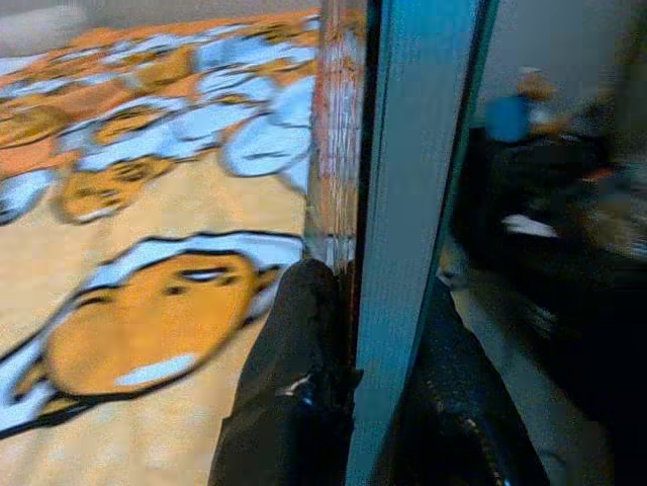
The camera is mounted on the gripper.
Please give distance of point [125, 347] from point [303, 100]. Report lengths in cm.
40.9 cm
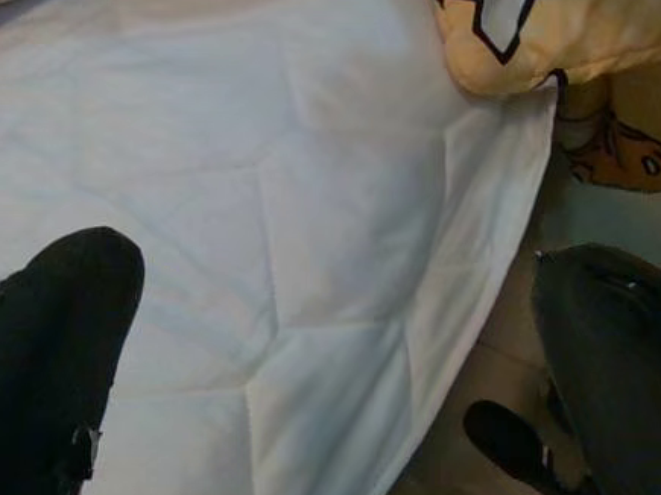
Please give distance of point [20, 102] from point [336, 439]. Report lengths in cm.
25.9 cm
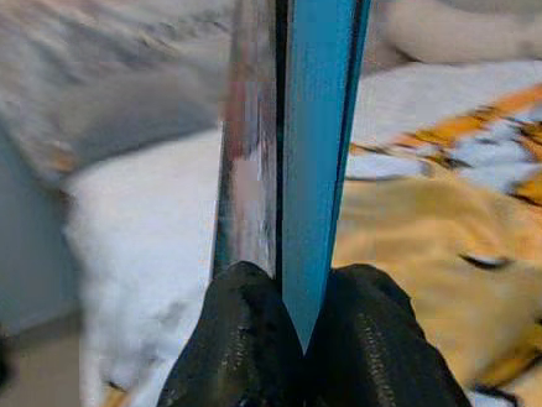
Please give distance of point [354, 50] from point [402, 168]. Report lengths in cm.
42.6 cm
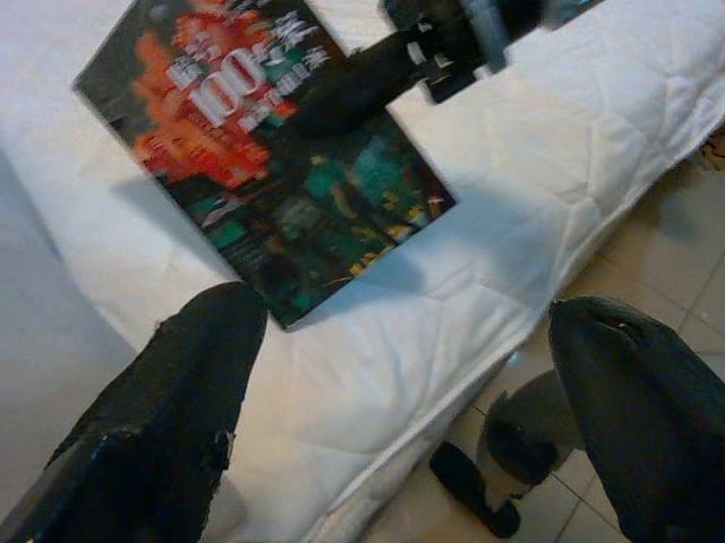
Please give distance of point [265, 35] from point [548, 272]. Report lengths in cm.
32.5 cm
